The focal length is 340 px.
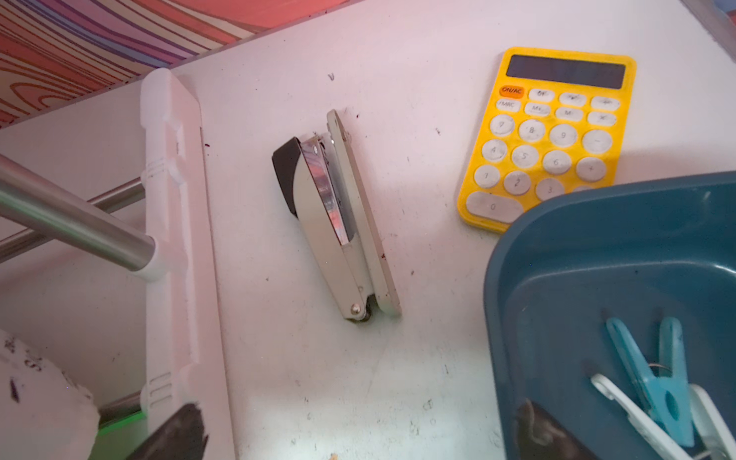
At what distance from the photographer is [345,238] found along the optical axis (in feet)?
0.723

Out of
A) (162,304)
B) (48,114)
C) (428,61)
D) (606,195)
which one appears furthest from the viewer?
(48,114)

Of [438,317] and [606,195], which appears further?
[438,317]

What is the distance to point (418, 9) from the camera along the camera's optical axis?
33.3cm

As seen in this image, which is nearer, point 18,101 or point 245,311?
point 245,311

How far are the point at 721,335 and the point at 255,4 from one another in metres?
0.466

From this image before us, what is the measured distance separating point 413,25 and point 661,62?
0.199 meters

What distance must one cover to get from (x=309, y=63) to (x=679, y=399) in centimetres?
35.4

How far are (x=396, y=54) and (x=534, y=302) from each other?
23.6 centimetres

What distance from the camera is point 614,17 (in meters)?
0.281

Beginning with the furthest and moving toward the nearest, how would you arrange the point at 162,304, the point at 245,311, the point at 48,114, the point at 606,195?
the point at 48,114 > the point at 245,311 > the point at 162,304 > the point at 606,195

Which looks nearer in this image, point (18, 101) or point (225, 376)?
point (225, 376)

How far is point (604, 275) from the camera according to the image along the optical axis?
199mm

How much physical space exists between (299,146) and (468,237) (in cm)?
14.1

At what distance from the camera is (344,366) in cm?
21.4

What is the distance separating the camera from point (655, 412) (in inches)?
6.45

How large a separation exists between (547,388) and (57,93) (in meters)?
0.605

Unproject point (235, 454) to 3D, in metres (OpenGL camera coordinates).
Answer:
(-0.083, -0.131, -0.206)

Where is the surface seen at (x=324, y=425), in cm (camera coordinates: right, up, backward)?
(-2.7, -11.1, -20.3)

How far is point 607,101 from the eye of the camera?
232 mm

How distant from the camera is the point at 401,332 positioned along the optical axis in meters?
0.216

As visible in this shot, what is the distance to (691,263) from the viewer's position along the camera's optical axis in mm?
192

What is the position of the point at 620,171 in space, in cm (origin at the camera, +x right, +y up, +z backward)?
(16.7, 3.6, -22.9)
